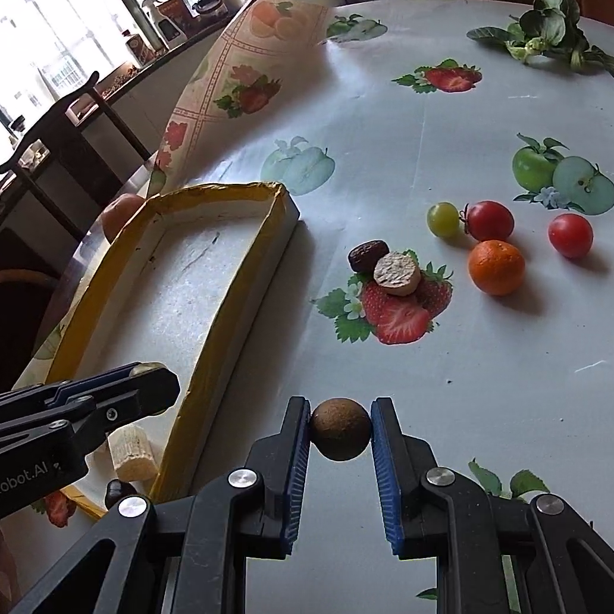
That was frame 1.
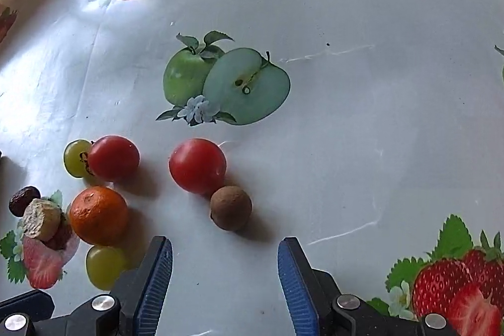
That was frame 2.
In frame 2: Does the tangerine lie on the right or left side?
left

